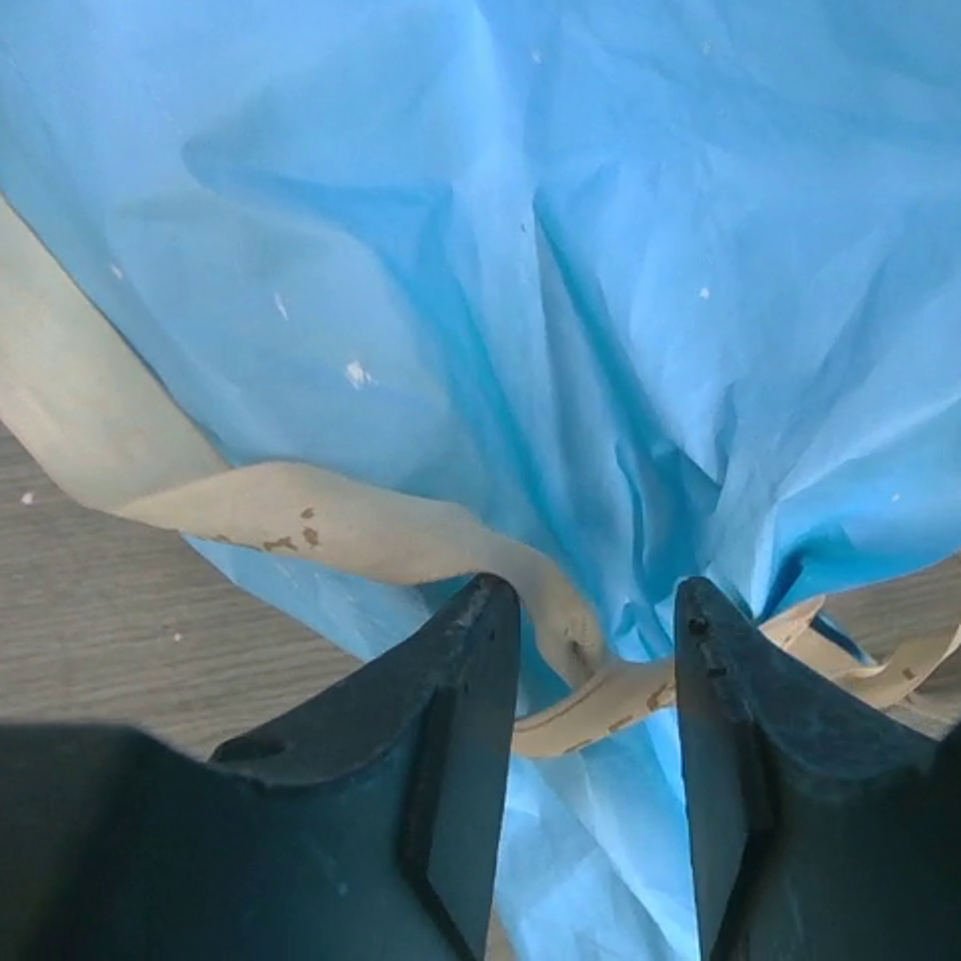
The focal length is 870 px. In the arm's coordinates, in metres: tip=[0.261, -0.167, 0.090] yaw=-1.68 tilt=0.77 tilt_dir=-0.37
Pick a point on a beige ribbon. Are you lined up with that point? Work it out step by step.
Beige ribbon: pixel (49, 365)
Where the gripper would land, going straight down: (590, 588)
Offset right in the picture ≈ -0.089 m
Offset up in the picture ≈ 0.039 m
Picture right, in the arm's axes = (cos(yaw), sin(yaw)) = (cos(-1.68), sin(-1.68)) = (-0.109, -0.994)
Picture up, in the arm's axes = (-sin(yaw), cos(yaw)) = (0.994, -0.109)
Move = offset right * picture right + offset up * picture up = -0.089 * (-0.109, -0.994) + 0.039 * (0.994, -0.109) = (0.048, 0.084) m
Target = tip + move = (0.261, -0.167) + (0.048, 0.084) = (0.309, -0.083) m
Distance to move = sqrt(0.048^2 + 0.084^2) = 0.097 m
Lined up (within 0.02 m)? 0.097 >= 0.02, so no
